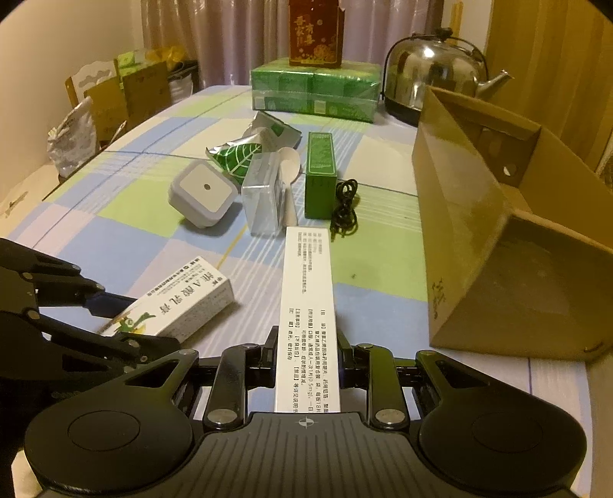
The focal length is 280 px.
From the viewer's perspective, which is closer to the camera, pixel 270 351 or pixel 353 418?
pixel 353 418

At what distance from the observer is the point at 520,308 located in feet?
0.49

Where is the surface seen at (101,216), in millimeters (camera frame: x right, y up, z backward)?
(-269, 65, -306)

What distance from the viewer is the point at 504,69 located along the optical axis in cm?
46.7

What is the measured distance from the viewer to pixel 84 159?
0.89 meters

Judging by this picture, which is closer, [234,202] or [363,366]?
[363,366]

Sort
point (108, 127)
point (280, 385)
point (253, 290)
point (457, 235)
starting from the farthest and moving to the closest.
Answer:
point (108, 127) → point (253, 290) → point (457, 235) → point (280, 385)

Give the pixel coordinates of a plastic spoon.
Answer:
(287,169)

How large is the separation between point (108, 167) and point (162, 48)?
4.785 feet

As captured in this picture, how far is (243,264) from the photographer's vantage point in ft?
0.85

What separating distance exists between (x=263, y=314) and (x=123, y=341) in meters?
0.11

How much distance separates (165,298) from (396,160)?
383mm

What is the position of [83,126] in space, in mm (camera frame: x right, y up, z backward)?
(-937, 585, -833)

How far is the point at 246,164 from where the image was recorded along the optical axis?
1.108ft

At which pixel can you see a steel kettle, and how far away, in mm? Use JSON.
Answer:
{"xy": [433, 73], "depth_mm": 457}

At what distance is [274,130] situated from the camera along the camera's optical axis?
37.9 cm

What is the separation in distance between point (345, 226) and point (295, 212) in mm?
59

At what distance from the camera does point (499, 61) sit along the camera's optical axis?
17.99 inches

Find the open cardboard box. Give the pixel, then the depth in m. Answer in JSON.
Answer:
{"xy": [498, 238], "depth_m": 0.122}

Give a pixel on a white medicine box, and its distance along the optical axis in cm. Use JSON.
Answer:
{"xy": [308, 307], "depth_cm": 11.6}

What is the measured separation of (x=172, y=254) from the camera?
26.4 cm
